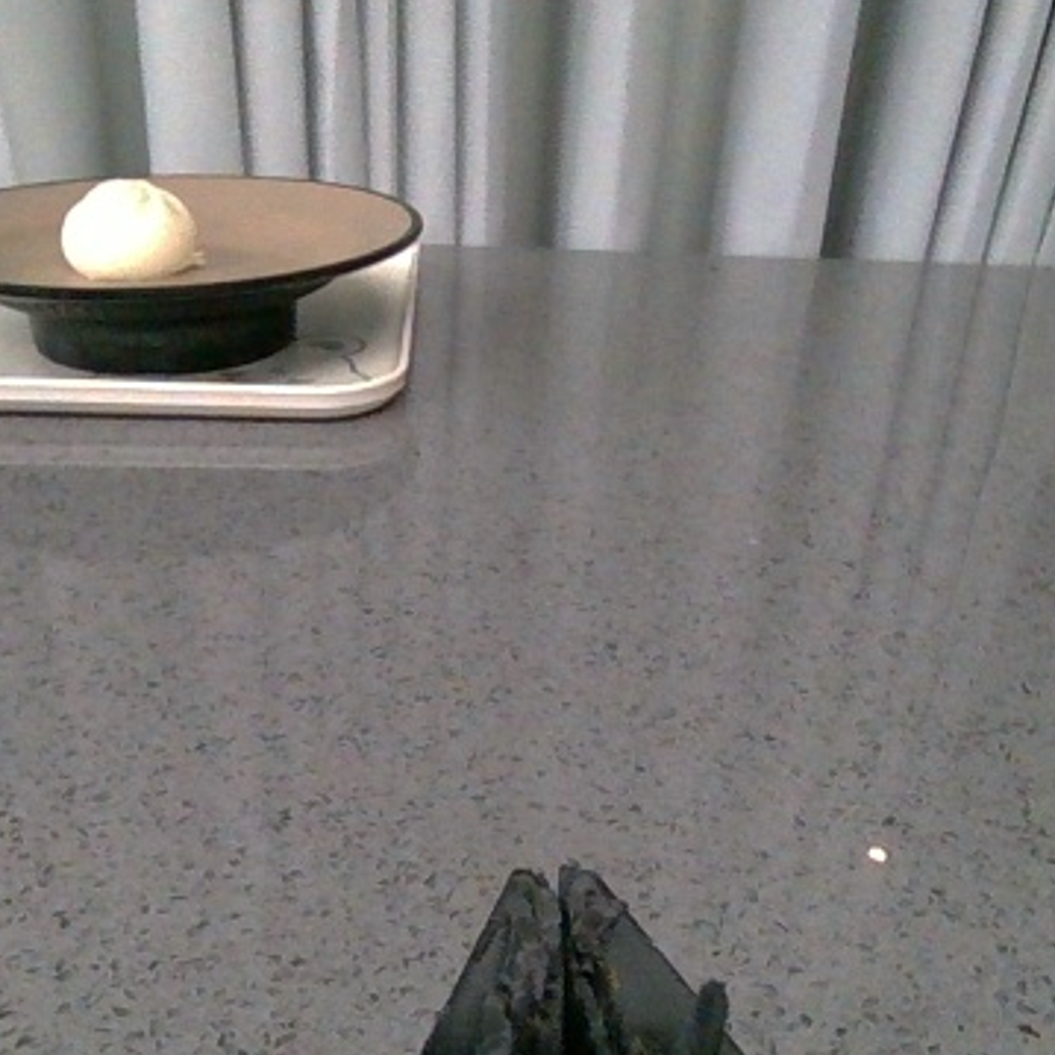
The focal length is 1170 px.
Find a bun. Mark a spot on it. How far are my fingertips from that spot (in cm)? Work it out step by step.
Where the fingertips would meet: pixel (521, 899), depth ≈ 10.0 cm
Bun: pixel (127, 227), depth ≈ 47.9 cm
Ahead = object depth - fingertip depth = 47.9 - 10.0 = 37.9 cm
Right of the fingertips ≈ -13.2 cm
Down from the fingertips ≈ -19.1 cm
Distance = √(ahead² + right² + down²) = √(37.9² + (-13.2)² + (-19.1)²) = 44.4 cm
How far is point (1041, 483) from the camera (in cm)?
40.2
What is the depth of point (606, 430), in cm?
43.7
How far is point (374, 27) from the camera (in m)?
0.644
